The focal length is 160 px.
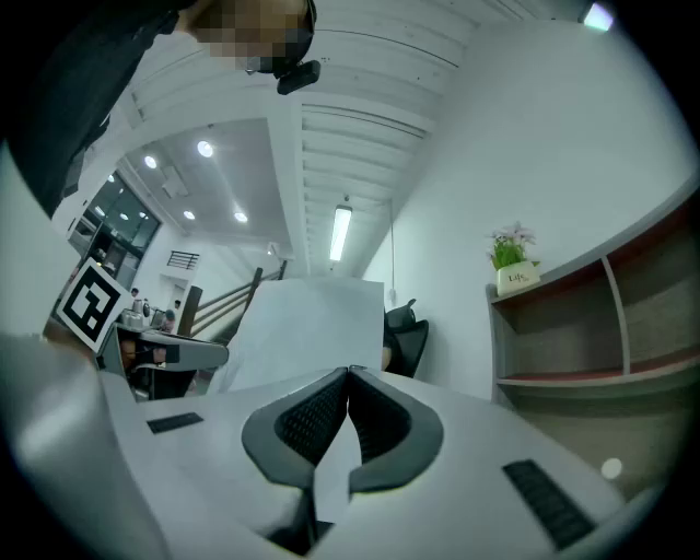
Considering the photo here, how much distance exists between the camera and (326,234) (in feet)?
9.076

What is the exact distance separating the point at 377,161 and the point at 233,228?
3.017 meters

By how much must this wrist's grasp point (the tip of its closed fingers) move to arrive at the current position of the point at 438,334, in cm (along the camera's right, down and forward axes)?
(45.9, 21.3, 67.2)

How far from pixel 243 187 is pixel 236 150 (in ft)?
2.008

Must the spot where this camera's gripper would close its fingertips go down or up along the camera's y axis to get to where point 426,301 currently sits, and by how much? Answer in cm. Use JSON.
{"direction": "down", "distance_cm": 5.9}

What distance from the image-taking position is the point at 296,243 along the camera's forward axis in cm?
272.3

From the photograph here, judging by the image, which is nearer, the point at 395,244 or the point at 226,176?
the point at 395,244

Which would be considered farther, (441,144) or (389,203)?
(389,203)

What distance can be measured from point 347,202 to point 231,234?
2.636 metres

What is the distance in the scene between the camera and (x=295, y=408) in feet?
0.197

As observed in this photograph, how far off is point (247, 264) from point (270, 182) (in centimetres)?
232.4

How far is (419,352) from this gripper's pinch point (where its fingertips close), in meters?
0.709

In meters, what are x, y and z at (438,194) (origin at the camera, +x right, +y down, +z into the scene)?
(0.595, -0.606, 0.972)

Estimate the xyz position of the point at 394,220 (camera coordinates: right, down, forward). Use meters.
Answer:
(0.489, -0.704, 1.759)

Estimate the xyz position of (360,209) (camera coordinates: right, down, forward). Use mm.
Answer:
(135, -1033, 2204)

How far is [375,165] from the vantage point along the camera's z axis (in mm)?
1604

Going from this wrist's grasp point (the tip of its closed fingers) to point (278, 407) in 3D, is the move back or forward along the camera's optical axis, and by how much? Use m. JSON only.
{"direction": "back", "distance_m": 0.049}

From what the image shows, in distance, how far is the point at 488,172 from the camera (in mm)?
540

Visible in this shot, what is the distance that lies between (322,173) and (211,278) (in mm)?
2676

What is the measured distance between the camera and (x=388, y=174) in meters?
1.685

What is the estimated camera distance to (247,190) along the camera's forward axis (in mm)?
2111

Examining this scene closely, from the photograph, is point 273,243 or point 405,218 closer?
point 405,218

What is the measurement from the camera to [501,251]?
0.356m

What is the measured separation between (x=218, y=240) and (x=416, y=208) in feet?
11.567

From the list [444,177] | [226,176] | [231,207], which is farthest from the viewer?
[231,207]

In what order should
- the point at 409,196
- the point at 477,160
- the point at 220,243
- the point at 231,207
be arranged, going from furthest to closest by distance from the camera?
the point at 220,243 > the point at 231,207 > the point at 409,196 > the point at 477,160

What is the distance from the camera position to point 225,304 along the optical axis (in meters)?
2.812
